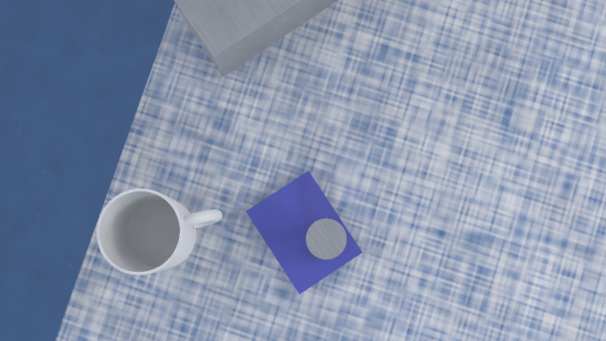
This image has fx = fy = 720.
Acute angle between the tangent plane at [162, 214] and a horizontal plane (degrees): 0 degrees
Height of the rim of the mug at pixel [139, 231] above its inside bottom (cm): 8.2 centimetres
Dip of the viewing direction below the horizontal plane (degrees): 84 degrees
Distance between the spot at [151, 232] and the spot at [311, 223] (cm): 15.1 centimetres
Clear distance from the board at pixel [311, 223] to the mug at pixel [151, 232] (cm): 2.8 centimetres
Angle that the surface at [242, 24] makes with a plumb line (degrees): 90 degrees
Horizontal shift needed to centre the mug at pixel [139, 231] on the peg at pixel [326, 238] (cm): 15.6 centimetres
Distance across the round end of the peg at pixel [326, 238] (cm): 3.5 centimetres
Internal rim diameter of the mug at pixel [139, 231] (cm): 6.7 centimetres
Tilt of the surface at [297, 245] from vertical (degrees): 90 degrees
